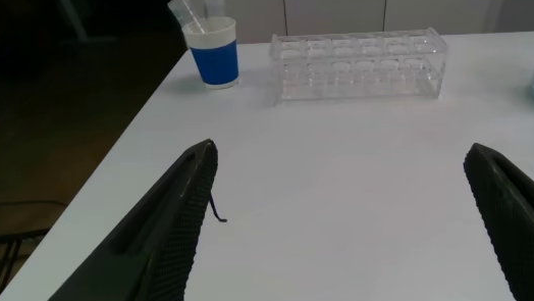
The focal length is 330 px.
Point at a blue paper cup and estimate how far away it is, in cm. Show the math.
Position in the image: (212, 44)
Endpoints: (208, 17), (213, 87)
Apparent size = sqrt((213 - 208)^2 + (87 - 17)^2) = 70 px
Actual size ≈ 10.5 cm
Depth = focal length * actual size / apparent size = 330 * 10.5 / 70 = 49.5 cm
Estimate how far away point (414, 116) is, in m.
0.438
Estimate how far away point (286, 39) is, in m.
0.489
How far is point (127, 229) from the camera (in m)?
0.076
